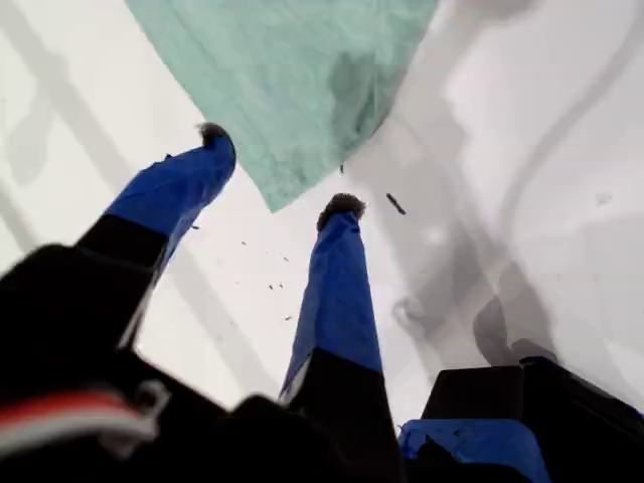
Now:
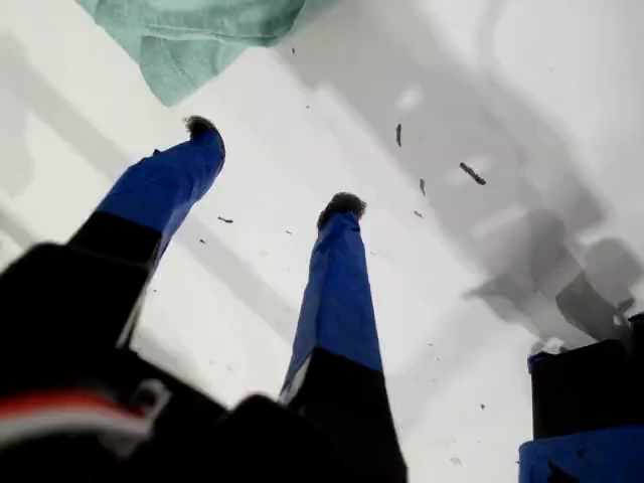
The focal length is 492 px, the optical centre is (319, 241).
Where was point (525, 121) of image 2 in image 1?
[449, 154]
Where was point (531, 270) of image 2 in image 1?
[451, 293]
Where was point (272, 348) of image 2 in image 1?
[213, 366]
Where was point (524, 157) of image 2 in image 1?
[448, 185]
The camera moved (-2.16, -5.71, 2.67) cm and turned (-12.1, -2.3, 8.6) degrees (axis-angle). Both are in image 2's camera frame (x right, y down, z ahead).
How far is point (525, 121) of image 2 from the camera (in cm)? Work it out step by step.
Match in image 1: (449, 154)
Lens distortion: small
Without the rotation = (449, 154) rotated by (12.1, 2.3, -8.6) degrees = (456, 17)
Parallax in y = 17 − 121 = -104 px
Pixels from centre = 17 − 241 = -224 px
Depth = (focal length × move down − pixels from centre × move ahead) ÷ parallax = (492 × (-5.71) − (-224) × 2.67) ÷ (-104) = (-2809.32 − (-598.08)) ÷ (-104) = -2211.24 ÷ (-104) = 21.3 cm
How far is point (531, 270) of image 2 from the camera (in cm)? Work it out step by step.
Match in image 1: (451, 293)
Lens distortion: small
Without the rotation = (451, 293) rotated by (12.1, 2.3, -8.6) degrees = (472, 167)
Parallax in y = 167 − 270 = -103 px
Pixels from centre = 167 − 241 = -74 px
Depth = (focal length × move down − pixels from centre × move ahead) ÷ parallax = (492 × (-5.71) − (-74) × 2.67) ÷ (-103) = (-2809.32 − (-197.58)) ÷ (-103) = -2611.74 ÷ (-103) = 25.4 cm
